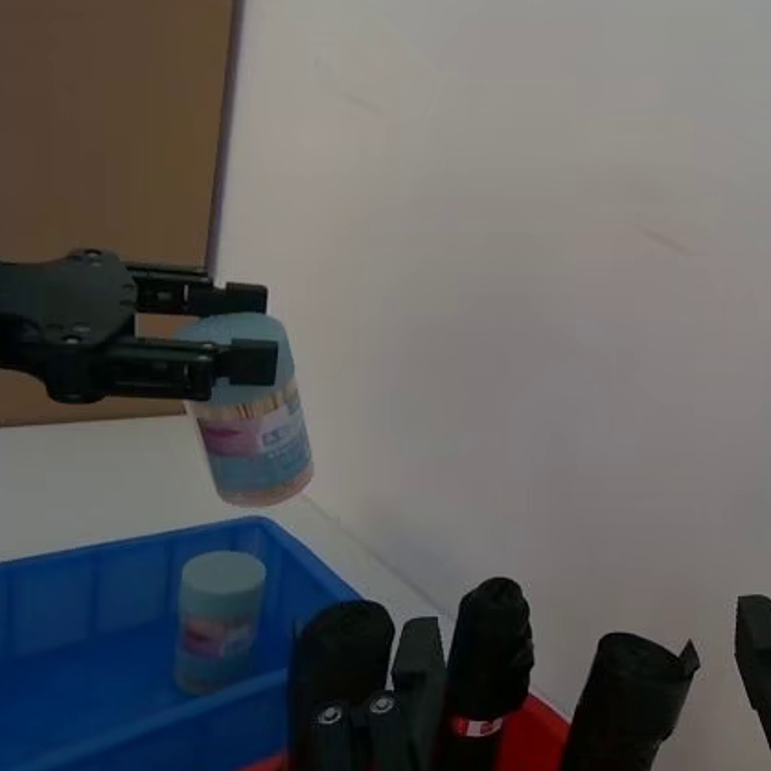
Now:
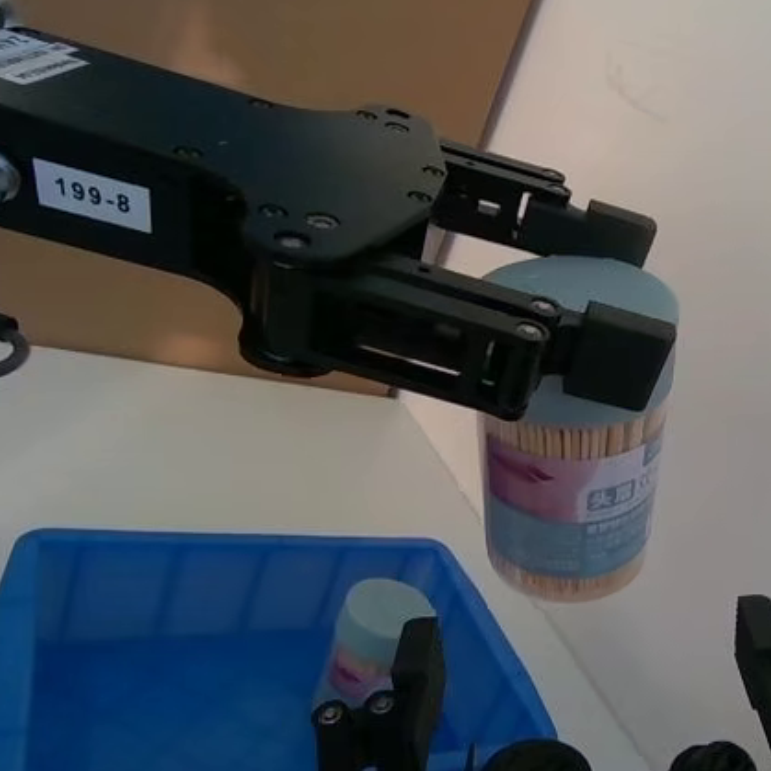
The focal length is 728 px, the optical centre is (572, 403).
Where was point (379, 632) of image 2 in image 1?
[218, 591]
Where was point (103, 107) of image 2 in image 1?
out of view
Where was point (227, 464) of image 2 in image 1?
[37, 505]
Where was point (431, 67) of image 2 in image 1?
[148, 88]
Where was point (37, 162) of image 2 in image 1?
out of view
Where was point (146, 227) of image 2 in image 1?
out of view
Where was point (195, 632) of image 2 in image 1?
[47, 646]
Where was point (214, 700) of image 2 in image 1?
[82, 693]
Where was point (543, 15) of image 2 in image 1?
[249, 23]
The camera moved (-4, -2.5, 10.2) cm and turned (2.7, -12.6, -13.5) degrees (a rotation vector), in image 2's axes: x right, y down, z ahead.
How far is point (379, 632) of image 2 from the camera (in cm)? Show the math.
Match in image 1: (218, 591)
Lens distortion: small
With the camera's turn undone = (218, 591) rotated by (-2.7, 12.6, 13.5) degrees = (361, 547)
Parallax in y = 547 − 632 = -85 px
Pixels from centre = 547 − 403 = 144 px
Depth = (focal length × move down − pixels from centre × move ahead) ÷ parallax = (728 × (-2.5) − 144 × 10.2) ÷ (-85) = (-1820 − 1468.8) ÷ (-85) = -3288.8 ÷ (-85) = 38.7 cm
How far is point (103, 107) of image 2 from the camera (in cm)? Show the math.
Match in image 1: out of view, so can't triangulate
Depth ≈ 13.9 cm
